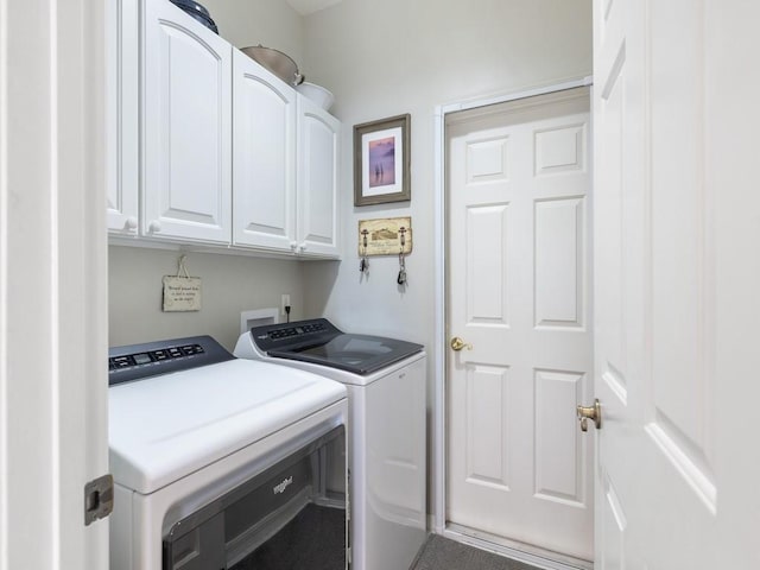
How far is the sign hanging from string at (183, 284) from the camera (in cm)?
155.6
